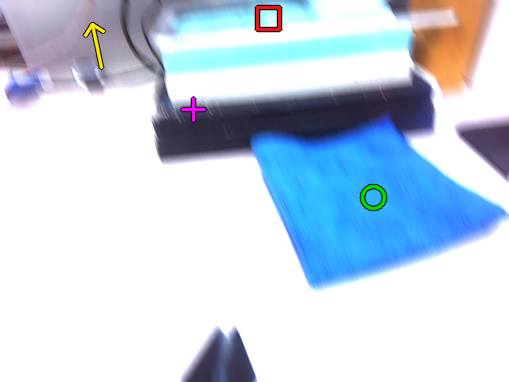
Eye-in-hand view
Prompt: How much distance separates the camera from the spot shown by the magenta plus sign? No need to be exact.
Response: Maybe 14in.

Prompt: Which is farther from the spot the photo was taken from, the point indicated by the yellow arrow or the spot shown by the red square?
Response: Farther: the point indicated by the yellow arrow

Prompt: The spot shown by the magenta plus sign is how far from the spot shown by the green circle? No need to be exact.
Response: The distance is about 8in.

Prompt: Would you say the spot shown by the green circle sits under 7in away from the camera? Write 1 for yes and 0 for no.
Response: 0

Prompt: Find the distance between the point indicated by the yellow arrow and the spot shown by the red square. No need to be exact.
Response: They're about 11in apart.

